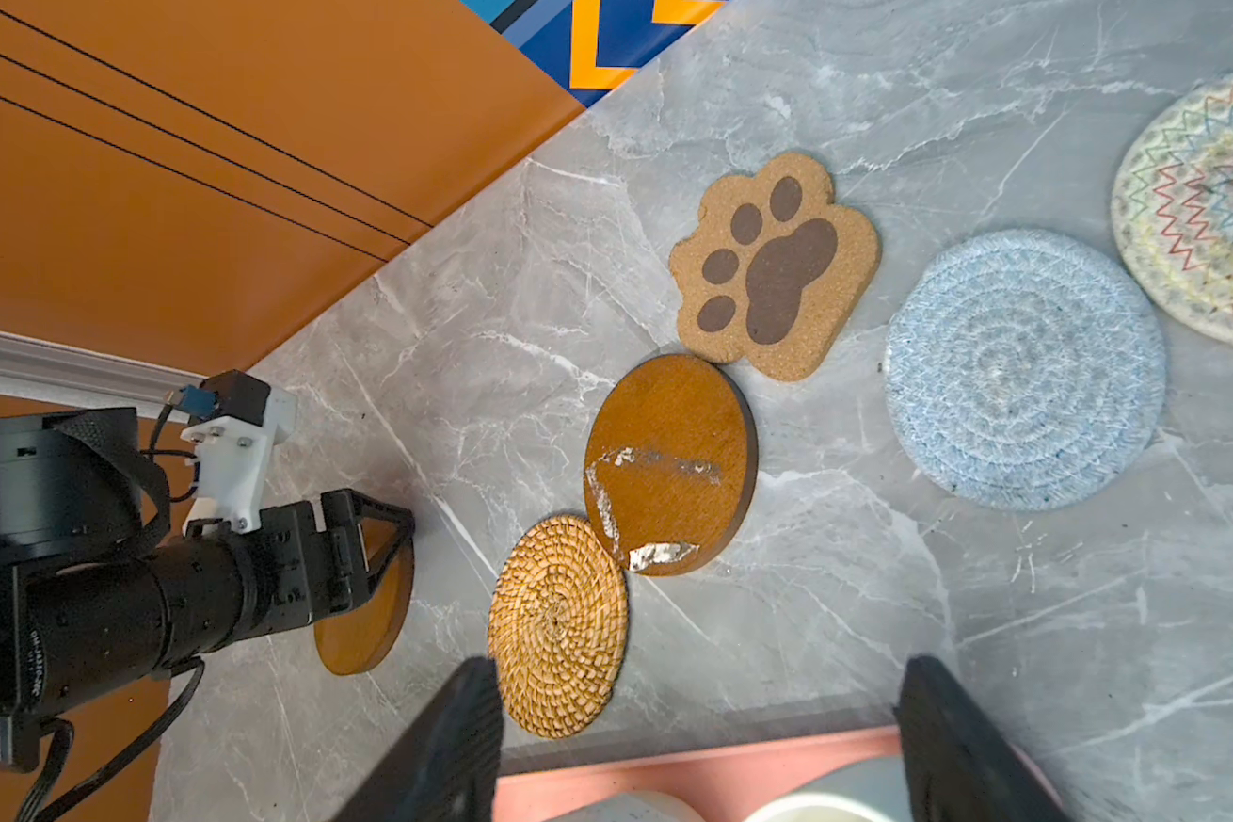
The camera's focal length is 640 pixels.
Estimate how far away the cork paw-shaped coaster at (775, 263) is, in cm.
32.6
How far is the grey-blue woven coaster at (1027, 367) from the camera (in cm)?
24.4
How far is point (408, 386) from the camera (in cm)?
51.6
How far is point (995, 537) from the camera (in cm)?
24.9
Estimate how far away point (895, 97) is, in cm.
33.1
